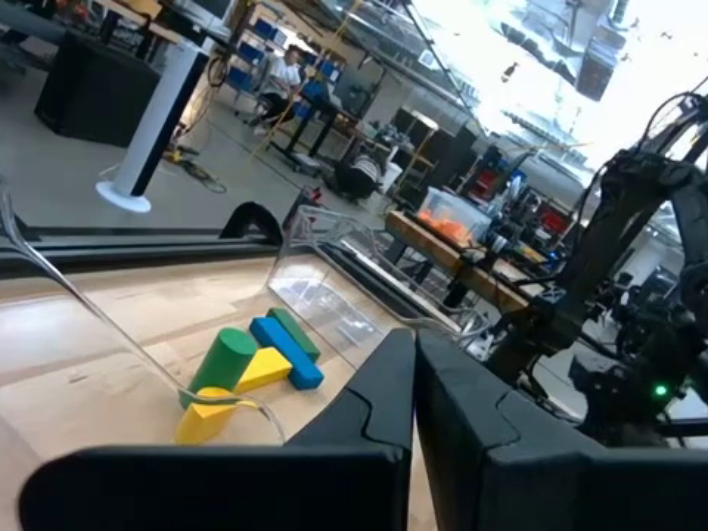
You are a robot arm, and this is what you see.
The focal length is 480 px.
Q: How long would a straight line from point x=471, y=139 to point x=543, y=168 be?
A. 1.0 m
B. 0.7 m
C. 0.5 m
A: B
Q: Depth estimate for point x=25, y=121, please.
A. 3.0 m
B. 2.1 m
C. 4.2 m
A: A
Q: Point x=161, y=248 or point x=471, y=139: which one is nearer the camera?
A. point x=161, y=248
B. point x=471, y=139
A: A
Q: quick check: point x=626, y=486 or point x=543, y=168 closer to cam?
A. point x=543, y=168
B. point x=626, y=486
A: B
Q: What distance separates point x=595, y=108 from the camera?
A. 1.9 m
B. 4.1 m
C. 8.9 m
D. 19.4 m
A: B
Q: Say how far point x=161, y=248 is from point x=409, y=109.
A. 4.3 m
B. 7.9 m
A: A
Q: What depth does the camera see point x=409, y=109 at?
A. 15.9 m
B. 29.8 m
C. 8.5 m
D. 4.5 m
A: D
